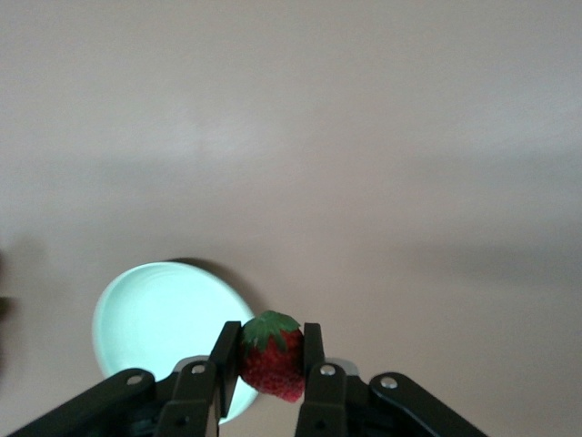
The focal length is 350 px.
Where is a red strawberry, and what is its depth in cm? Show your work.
Pixel: (272, 360)
Edges: (271, 310), (271, 394)
Span in the image = 394 - 310 = 84 px
Physical span ~ 3.3 cm
Distance = focal length * physical span / span in the image = 350 * 3.3 / 84 = 13.8 cm
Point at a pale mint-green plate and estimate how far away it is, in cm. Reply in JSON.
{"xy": [155, 319], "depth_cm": 40.8}
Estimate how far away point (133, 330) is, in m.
0.41
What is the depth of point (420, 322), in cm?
35.3
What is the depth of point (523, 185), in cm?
31.2
